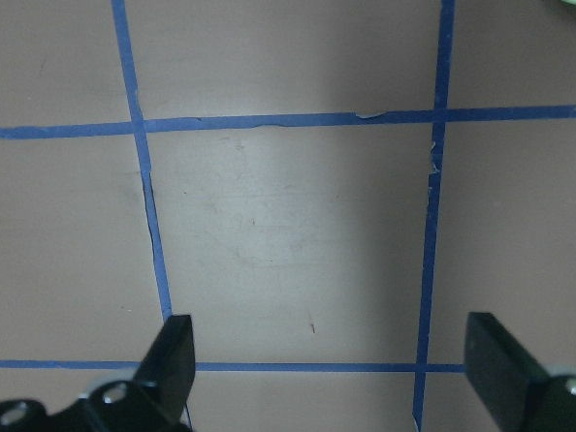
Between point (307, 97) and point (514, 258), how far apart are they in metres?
0.223

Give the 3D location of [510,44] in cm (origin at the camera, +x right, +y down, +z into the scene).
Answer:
(16.3, -12.6, 32.8)

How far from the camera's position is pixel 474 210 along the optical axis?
37.4cm

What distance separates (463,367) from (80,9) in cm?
44.8

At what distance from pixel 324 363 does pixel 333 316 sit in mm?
55

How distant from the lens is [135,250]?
411 millimetres

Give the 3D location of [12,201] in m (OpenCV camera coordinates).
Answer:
(-0.243, -0.012, 0.403)

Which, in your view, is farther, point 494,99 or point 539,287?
point 539,287

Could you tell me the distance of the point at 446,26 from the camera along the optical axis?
1.074 ft

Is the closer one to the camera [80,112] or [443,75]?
[443,75]

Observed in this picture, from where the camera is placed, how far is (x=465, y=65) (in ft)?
1.101

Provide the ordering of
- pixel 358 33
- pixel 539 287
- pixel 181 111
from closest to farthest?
pixel 358 33
pixel 181 111
pixel 539 287

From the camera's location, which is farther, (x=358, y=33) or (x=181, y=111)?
(x=181, y=111)

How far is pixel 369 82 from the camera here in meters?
0.345

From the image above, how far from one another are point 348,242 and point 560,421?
0.308m

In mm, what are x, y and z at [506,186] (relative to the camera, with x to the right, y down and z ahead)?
(178, -24, 365)

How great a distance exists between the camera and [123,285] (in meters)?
0.425

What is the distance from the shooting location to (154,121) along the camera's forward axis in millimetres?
368

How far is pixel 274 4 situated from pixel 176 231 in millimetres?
202

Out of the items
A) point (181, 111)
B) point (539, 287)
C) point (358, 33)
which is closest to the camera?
point (358, 33)

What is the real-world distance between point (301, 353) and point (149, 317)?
0.148m

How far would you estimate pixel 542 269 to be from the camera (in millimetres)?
388

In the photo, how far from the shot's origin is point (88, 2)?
34.0cm
